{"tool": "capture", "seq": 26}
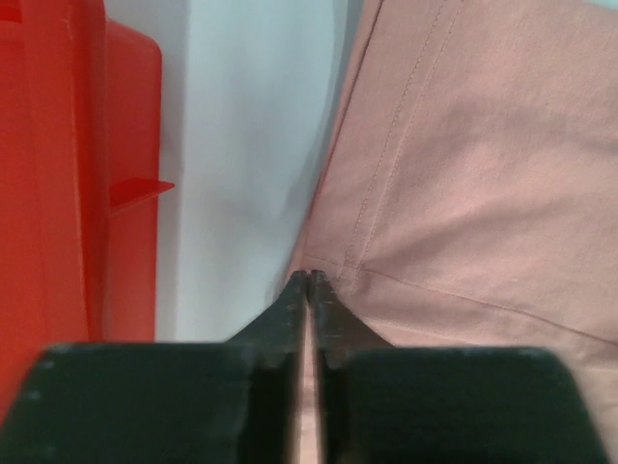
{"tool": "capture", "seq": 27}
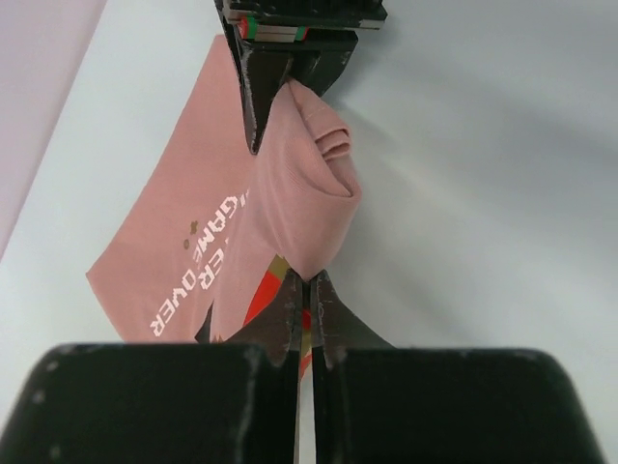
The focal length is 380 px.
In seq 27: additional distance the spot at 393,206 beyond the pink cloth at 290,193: 9.0 centimeters
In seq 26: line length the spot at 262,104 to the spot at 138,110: 4.9 centimeters
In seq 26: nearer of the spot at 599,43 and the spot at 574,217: The spot at 599,43
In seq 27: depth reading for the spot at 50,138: 42.4 centimeters
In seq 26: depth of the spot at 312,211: 17.1 centimeters
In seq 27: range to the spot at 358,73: 23.1 centimeters
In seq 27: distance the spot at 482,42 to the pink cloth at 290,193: 15.4 centimeters
